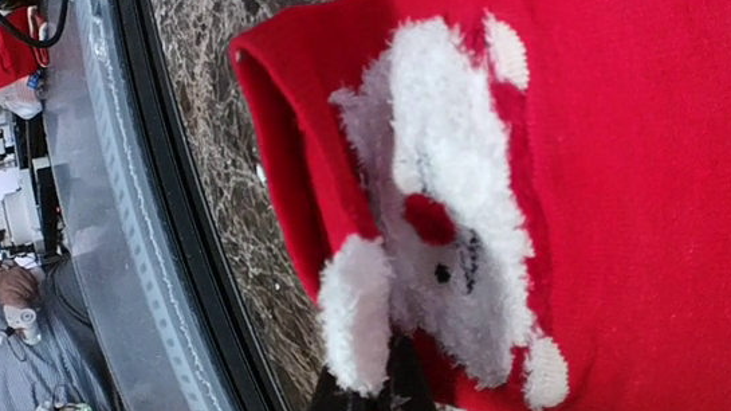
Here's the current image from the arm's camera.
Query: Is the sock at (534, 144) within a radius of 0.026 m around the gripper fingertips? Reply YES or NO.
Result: NO.
